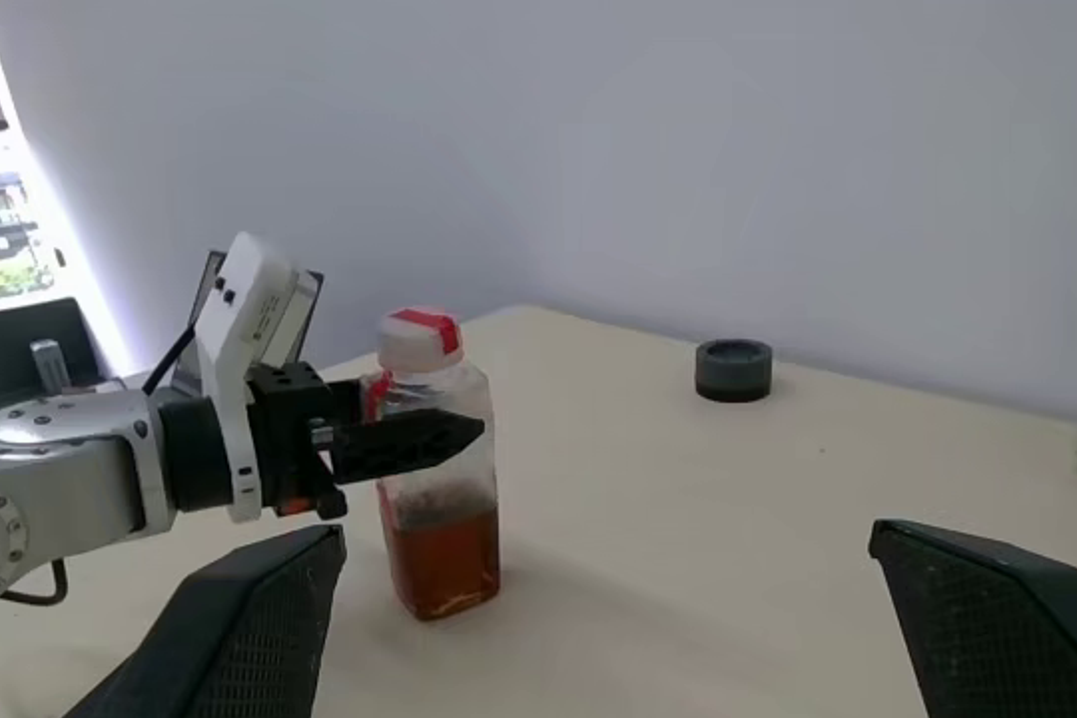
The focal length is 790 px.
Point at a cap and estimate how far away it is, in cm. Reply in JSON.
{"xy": [417, 336], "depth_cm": 33.7}
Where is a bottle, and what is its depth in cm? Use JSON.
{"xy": [435, 509], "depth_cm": 37.0}
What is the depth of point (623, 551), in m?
0.452
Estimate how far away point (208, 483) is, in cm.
32.1
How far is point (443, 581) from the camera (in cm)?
39.3
